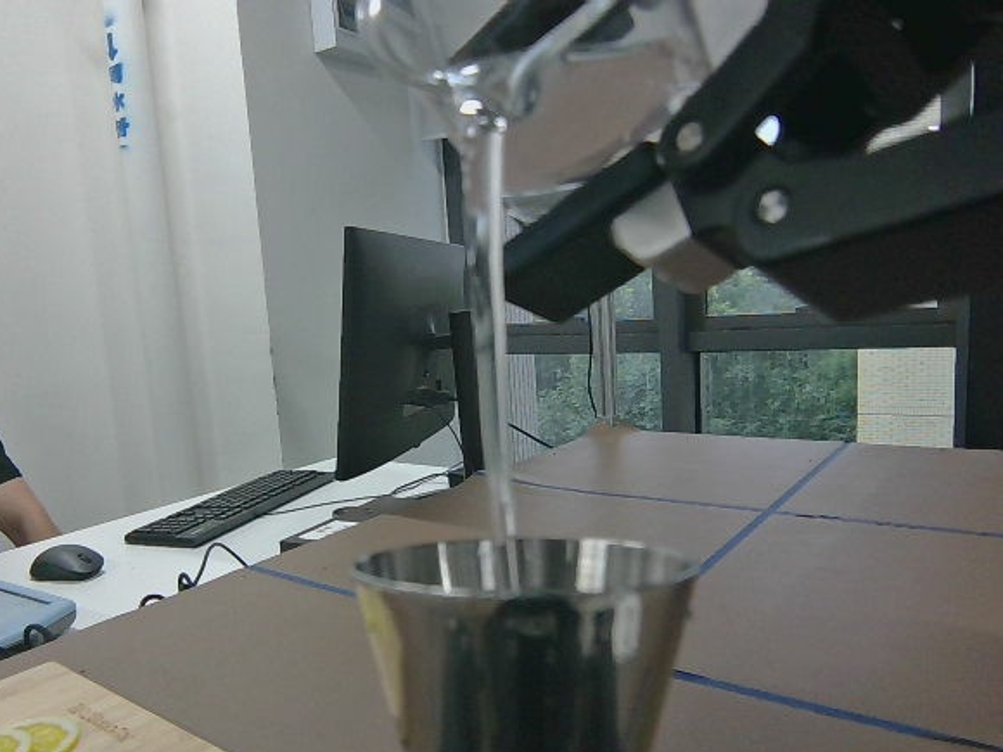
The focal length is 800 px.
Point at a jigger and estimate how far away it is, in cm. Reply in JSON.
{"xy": [519, 676], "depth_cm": 18.4}
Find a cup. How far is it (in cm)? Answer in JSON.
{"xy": [554, 89], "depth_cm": 15.0}
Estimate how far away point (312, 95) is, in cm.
258.2
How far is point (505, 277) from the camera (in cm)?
15.8
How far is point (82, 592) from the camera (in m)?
1.076
